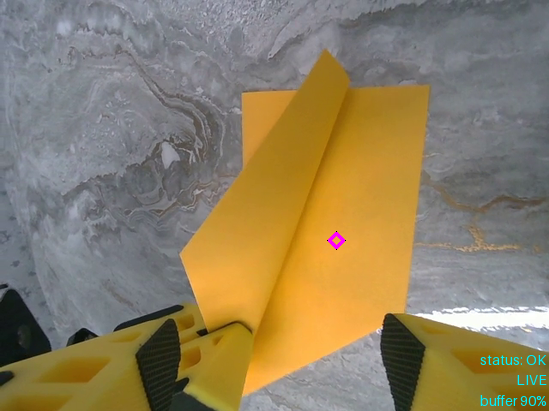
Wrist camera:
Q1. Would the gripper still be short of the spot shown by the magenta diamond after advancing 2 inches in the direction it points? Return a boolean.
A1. true

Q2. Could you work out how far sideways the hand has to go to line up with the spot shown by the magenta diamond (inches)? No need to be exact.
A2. right: 1

